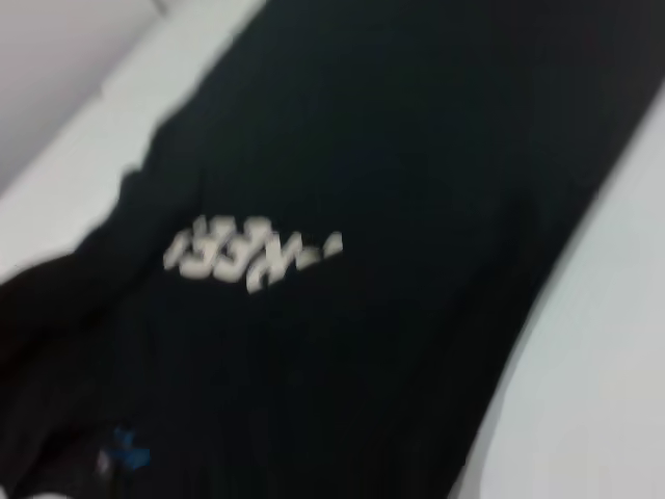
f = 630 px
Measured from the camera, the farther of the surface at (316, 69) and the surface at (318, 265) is the surface at (316, 69).
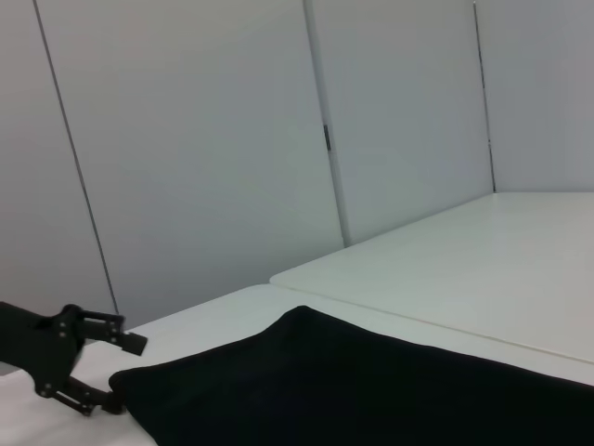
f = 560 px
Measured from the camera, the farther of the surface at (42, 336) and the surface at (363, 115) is the surface at (363, 115).
